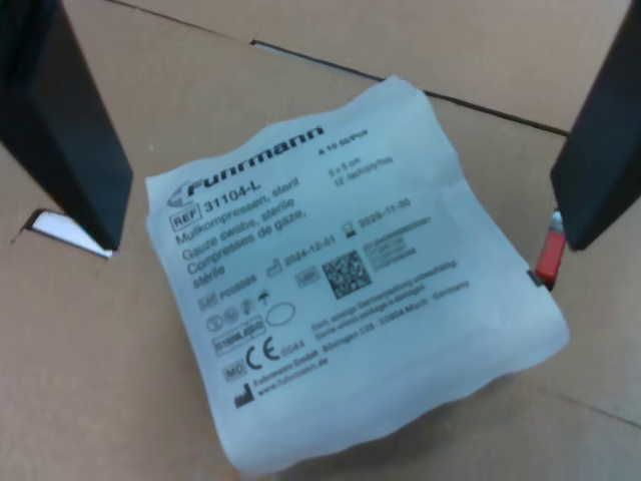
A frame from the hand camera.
Prompt: Distance of the squarish white plastic-wrapped packet at (x=382, y=341) relative to pixel (x=31, y=253)? Answer in a sentence.
Response: Measured in 3D, the distance from pixel (x=31, y=253) to the squarish white plastic-wrapped packet at (x=382, y=341) is 0.101 metres.

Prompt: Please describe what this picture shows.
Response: A white packet of Fuhrmann sterile gauze swabs lies on a brown surface between two dark gripper fingers.

Prompt: Quick sanity check: pixel (x=31, y=253) more than 0.067 metres out from the camera? Answer yes or no.
Response: Yes.

Prompt: Report the depth value at the squarish white plastic-wrapped packet at (x=382, y=341). Answer in a sentence.
Response: The camera sees the squarish white plastic-wrapped packet at (x=382, y=341) at a depth of 0.121 metres.

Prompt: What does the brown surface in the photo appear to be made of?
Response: Cardboard or wooden board

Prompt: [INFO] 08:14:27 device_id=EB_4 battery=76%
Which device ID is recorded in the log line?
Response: EB_4

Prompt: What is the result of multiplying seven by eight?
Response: Seven multiplied by eight is fifty-six.

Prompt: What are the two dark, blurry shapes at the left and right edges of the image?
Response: The gripper's fingers

Prompt: Tell me the distance between the camera and pixel (x=72, y=115). Answer in a sentence.
Response: The estimated depth of pixel (x=72, y=115) from the camera is 0.096 metres.

